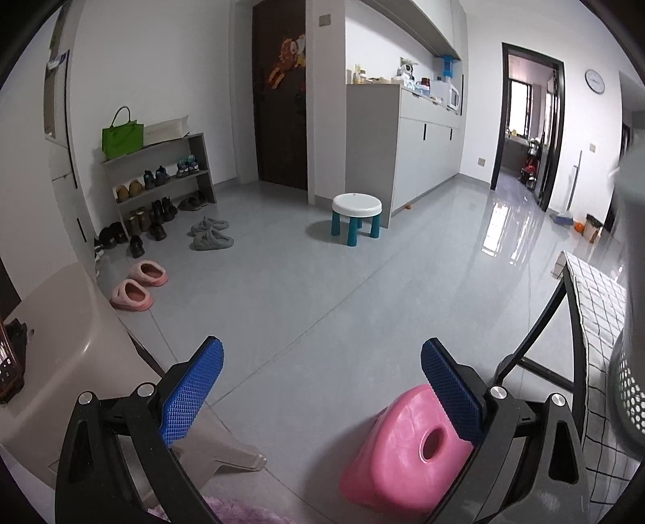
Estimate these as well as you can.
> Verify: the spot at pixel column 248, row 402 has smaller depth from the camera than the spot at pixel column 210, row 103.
Yes.
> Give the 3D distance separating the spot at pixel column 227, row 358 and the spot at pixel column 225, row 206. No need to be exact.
1.4 meters.
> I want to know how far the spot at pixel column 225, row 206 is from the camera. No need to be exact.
1.8 meters.
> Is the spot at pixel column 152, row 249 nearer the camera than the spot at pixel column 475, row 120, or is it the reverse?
The spot at pixel column 152, row 249.
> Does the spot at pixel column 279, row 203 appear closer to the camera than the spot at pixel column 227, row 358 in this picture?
No.
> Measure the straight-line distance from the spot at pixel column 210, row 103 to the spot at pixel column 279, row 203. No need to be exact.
1.2 meters.
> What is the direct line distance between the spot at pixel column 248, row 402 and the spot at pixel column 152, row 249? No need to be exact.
1.2 meters.
